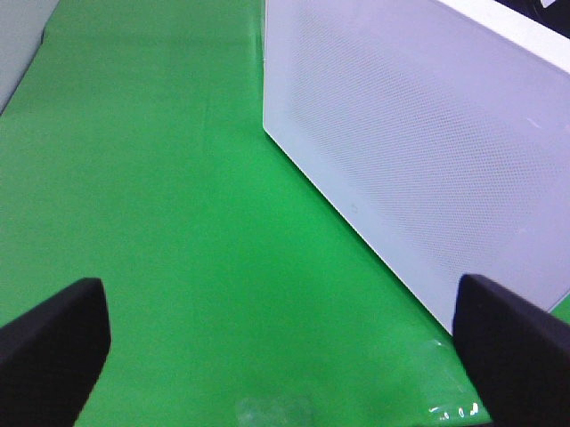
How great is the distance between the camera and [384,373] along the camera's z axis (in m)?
0.372

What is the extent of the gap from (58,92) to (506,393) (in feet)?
2.112

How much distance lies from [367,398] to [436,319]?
99mm

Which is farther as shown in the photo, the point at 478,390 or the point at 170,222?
the point at 170,222

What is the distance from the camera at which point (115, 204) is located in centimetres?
48.0

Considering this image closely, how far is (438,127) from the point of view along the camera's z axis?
1.015ft

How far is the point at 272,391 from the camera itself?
0.359 m

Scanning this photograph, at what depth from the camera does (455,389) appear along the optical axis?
1.197 feet

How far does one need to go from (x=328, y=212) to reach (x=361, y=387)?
7.22 inches

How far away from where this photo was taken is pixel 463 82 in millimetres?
278

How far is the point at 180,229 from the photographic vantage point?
0.461 metres

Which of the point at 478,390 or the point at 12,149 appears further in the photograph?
the point at 12,149

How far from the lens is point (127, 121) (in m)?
0.569

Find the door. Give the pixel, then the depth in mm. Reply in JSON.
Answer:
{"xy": [419, 133], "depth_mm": 327}

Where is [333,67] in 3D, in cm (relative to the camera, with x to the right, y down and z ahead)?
(4.4, -11.1, 38.3)

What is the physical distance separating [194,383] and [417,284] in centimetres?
21.2

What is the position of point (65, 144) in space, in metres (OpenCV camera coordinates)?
(-0.264, -0.060, 0.537)

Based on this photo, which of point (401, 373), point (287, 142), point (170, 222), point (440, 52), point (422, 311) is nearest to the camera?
point (440, 52)
